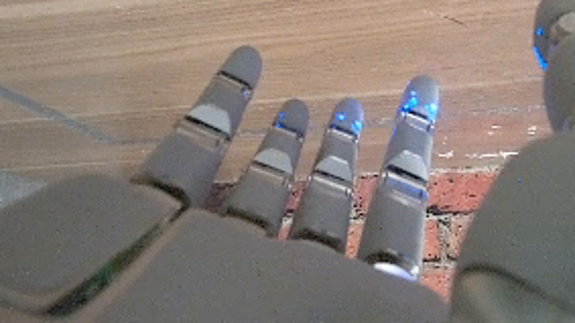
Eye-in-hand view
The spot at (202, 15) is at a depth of 29 centimetres.
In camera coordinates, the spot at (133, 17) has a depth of 30 centimetres.
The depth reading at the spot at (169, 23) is 31 centimetres.
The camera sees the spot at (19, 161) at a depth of 65 centimetres.
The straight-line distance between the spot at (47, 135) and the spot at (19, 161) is 15 centimetres.
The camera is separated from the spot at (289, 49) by 33 centimetres.
